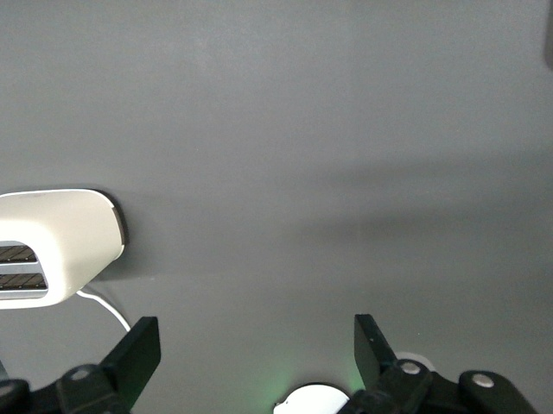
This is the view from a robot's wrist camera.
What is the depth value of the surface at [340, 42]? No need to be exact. approx. 465 mm
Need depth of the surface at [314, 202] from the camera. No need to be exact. approx. 549 mm
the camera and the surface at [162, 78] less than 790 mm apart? yes
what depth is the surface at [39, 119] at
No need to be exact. approx. 532 mm
